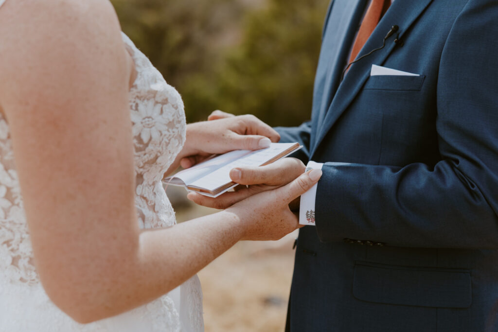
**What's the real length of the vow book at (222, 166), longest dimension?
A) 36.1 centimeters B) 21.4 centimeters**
B) 21.4 centimeters

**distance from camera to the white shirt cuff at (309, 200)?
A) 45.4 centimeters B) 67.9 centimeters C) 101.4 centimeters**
C) 101.4 centimeters

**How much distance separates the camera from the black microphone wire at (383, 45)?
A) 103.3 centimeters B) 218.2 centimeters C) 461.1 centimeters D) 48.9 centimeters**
A) 103.3 centimeters

